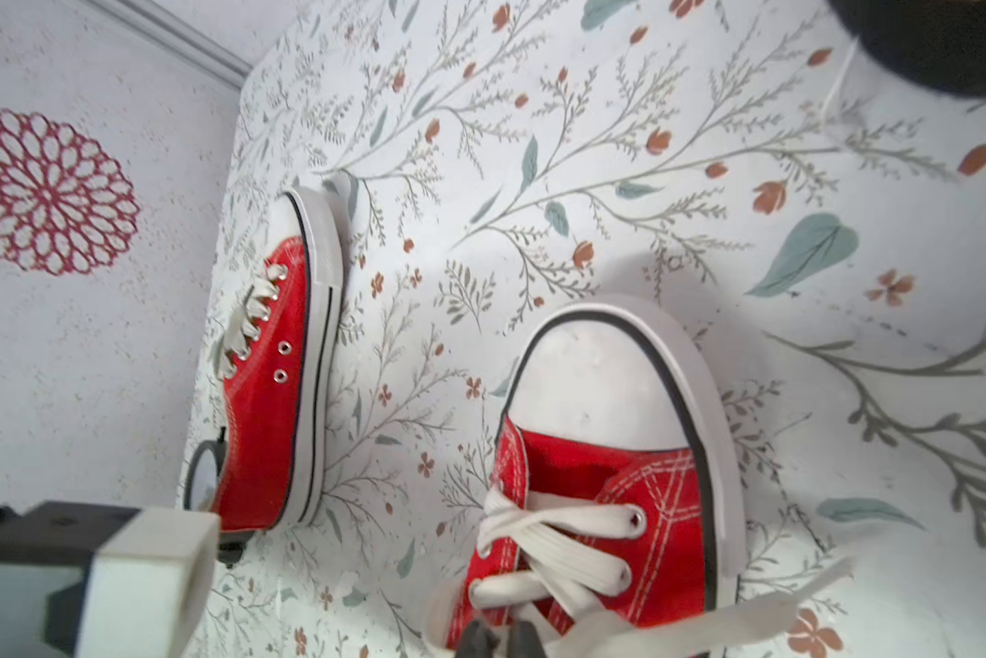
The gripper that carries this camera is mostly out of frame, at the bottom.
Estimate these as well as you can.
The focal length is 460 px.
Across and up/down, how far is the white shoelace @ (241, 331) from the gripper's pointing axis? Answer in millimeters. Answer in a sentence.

Go 189 mm to the left and 27 mm down.

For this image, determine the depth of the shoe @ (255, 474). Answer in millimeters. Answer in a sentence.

Its depth is about 316 mm.

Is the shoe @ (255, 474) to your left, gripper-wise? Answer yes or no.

Yes

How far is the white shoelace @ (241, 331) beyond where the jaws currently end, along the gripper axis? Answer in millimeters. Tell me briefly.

Approximately 251 mm.

